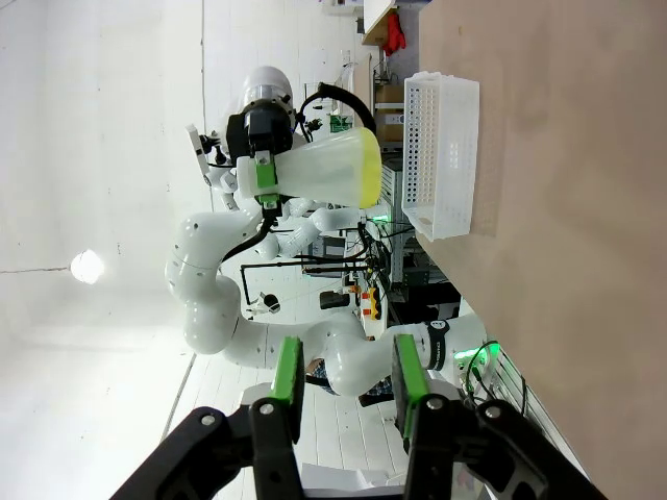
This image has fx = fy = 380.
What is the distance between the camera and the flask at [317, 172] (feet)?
1.5 ft.
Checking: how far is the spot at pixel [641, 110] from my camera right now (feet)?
0.8 ft.
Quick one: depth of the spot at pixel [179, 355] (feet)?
12.6 ft.
